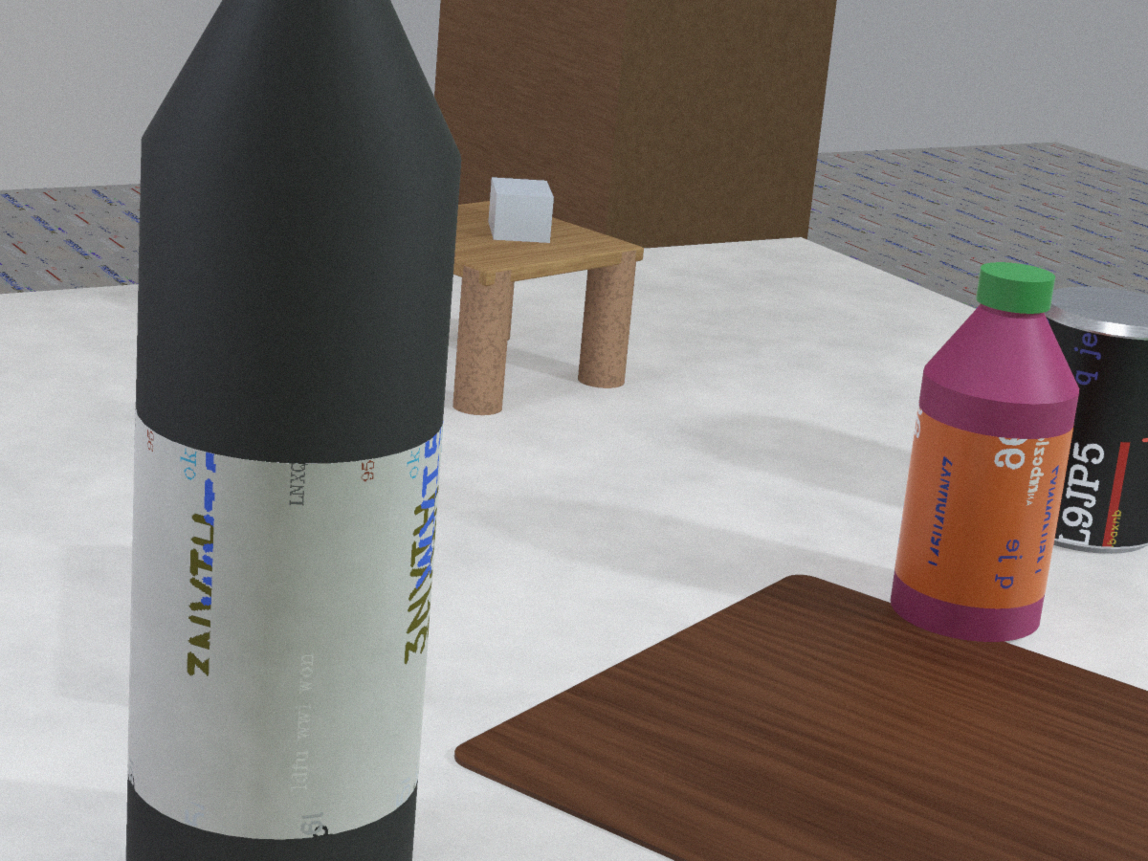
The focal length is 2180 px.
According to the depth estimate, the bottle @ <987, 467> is 87.3 cm from the camera.
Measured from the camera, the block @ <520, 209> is 115.3 cm away.
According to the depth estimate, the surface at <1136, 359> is 97.6 cm from the camera.
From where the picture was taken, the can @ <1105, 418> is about 98.6 cm away.
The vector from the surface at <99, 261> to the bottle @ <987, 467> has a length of 397.6 cm.
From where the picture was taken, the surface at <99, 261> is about 465.1 cm away.
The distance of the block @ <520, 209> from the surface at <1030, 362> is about 36.5 cm.
